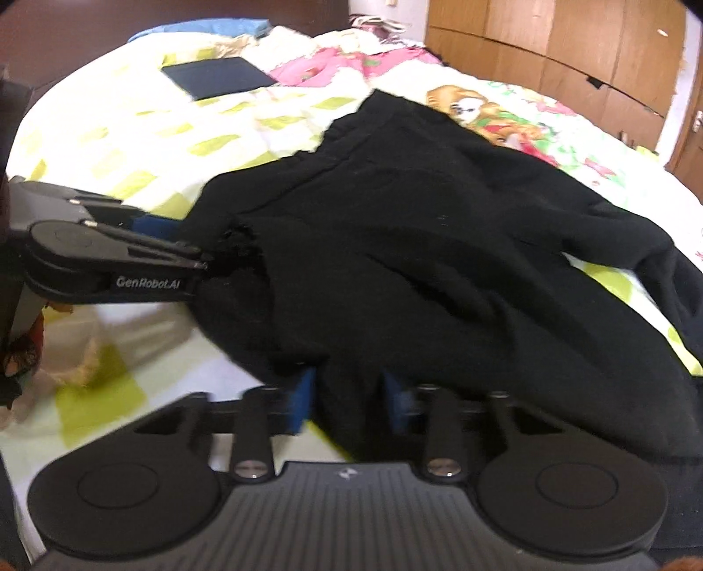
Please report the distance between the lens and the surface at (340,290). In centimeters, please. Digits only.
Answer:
17.1
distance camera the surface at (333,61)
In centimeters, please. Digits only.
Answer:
65.1
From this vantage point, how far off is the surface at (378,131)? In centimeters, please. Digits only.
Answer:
31.4
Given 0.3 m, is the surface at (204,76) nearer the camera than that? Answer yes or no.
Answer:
no
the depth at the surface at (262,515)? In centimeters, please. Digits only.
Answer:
4.2
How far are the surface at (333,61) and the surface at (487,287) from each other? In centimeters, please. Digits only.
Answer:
73.3
